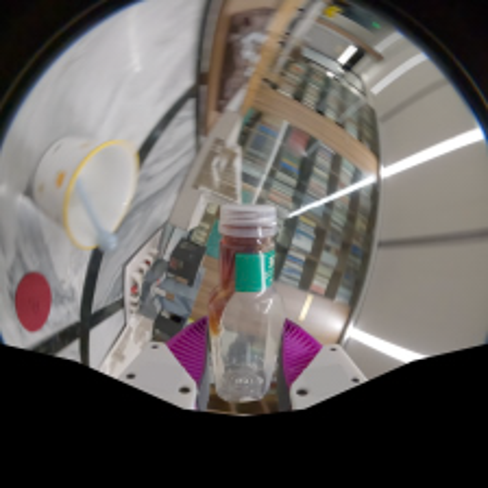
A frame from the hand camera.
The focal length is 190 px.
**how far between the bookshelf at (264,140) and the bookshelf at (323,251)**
1731 millimetres

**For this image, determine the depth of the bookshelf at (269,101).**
2385 millimetres

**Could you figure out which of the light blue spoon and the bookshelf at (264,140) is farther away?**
The bookshelf

